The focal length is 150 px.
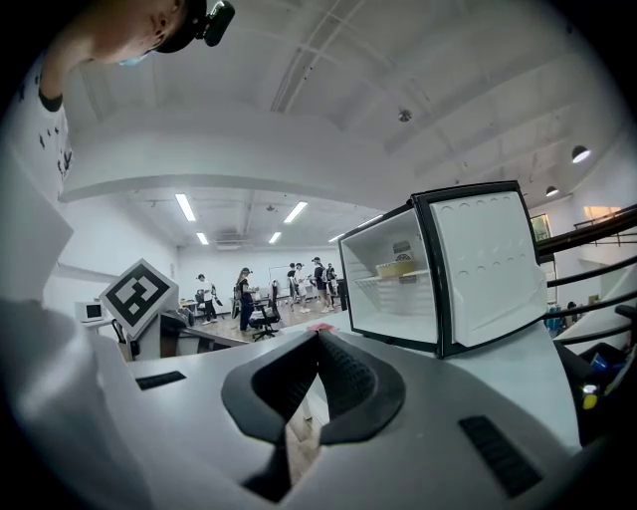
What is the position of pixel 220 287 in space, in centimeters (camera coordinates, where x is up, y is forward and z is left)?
(-110.3, 445.9, 332.0)

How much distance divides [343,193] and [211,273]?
16.158 ft

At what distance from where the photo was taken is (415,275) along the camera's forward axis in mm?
592

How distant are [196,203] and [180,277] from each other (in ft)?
9.49

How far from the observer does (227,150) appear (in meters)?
1.27

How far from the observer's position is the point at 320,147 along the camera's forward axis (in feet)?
6.23

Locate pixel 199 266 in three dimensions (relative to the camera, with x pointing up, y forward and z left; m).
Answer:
(-0.408, 4.323, 4.081)

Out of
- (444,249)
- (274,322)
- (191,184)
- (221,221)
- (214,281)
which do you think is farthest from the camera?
(214,281)

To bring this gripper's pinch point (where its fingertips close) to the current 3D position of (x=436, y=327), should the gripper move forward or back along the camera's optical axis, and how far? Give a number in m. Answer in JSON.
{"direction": "forward", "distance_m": 0.219}

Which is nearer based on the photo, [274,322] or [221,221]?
[274,322]

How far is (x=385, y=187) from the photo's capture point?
8.315ft

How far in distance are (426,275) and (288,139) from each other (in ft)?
6.89

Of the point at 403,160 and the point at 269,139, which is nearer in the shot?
the point at 269,139

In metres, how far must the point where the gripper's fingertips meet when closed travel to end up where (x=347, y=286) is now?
0.58

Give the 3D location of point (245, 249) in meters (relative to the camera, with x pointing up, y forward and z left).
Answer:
(0.177, 5.056, 2.651)

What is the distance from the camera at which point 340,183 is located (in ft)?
6.51

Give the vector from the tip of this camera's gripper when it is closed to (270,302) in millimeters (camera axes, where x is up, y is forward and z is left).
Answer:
(-859, 2615, 934)

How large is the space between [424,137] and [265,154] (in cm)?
308.4

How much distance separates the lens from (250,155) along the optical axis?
1390 millimetres

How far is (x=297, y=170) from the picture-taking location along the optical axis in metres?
1.65

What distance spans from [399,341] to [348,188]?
2042 mm

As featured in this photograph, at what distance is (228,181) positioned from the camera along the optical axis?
132.1cm

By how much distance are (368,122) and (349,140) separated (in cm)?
47.1

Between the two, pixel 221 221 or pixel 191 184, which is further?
pixel 221 221

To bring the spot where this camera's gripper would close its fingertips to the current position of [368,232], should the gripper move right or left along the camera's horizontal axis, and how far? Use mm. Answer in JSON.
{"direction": "right", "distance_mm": 205}

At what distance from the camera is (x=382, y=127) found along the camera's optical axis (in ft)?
6.93

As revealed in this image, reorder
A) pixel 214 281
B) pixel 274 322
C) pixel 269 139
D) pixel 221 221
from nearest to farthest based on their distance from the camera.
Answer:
1. pixel 269 139
2. pixel 274 322
3. pixel 221 221
4. pixel 214 281
